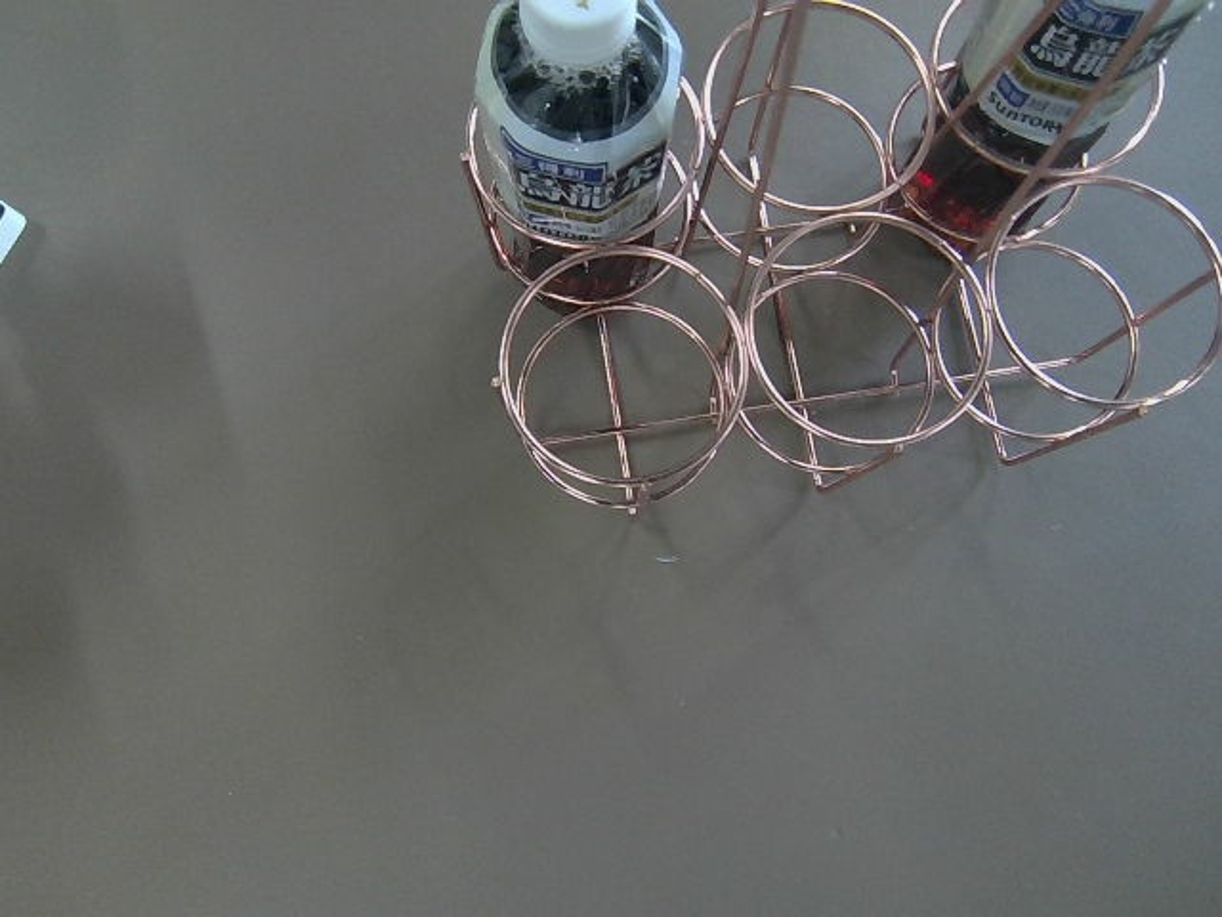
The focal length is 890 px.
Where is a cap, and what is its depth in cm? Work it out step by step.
Location: (569, 33)
Endpoints: (524, 32), (632, 32)
Size in the image = 632 − 524 = 108 px
True size ≈ 2.8 cm
Distance = focal length × true size / size in the image = 890 × 2.8 / 108 = 23.1 cm
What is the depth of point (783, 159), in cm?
44.5
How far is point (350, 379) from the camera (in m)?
0.423
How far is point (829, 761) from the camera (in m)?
0.394
